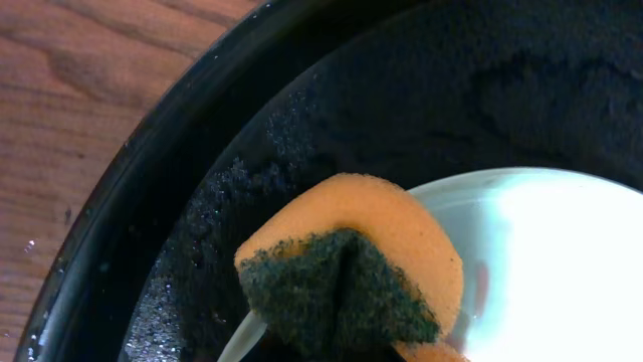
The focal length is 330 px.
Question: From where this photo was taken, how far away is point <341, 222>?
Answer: About 8.4 centimeters from the camera.

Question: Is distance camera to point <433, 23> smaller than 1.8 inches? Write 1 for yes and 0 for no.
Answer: 0

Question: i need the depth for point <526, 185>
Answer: It's roughly 10.7 centimeters from the lens.

